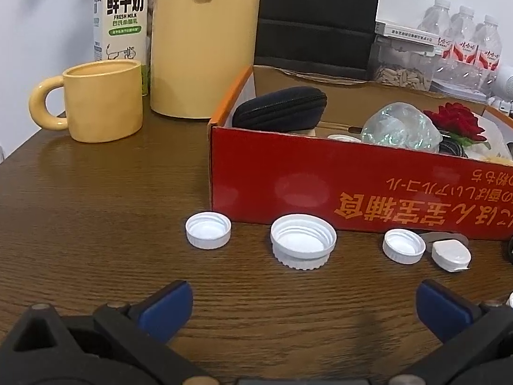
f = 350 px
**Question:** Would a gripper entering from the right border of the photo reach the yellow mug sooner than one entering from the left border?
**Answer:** no

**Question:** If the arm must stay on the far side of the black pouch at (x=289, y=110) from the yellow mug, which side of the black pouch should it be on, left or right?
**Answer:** right

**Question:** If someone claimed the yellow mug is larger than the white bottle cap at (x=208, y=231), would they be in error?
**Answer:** no

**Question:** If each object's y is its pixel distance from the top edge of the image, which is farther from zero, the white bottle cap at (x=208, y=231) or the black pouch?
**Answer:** the white bottle cap

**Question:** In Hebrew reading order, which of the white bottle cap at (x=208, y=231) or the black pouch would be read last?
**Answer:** the white bottle cap

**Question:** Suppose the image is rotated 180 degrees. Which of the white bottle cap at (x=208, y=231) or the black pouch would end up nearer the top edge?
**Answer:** the white bottle cap

